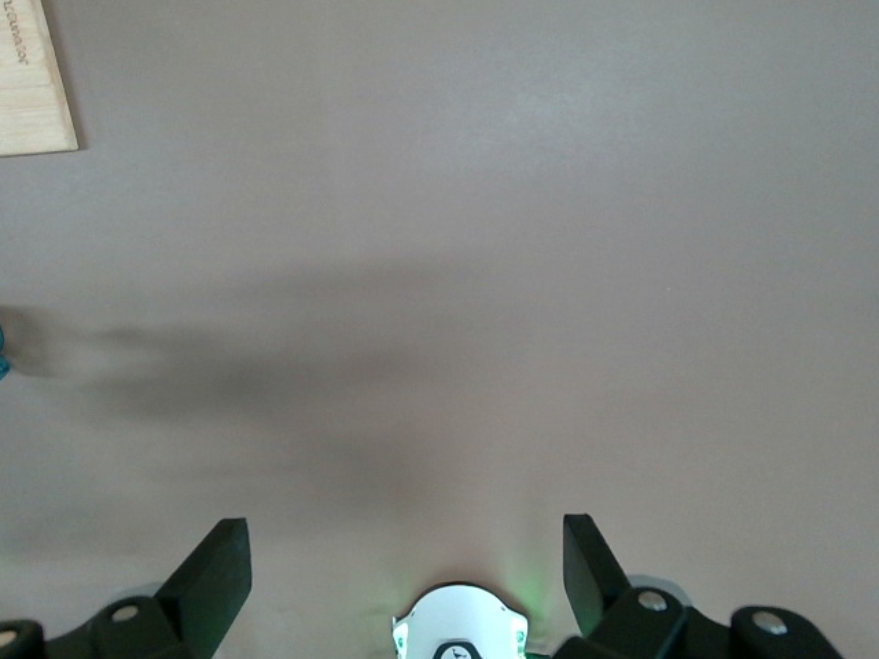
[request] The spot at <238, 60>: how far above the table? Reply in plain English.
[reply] Its height is 0.0 inches.
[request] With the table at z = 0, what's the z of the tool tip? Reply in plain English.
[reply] I'd estimate 18.5 inches.
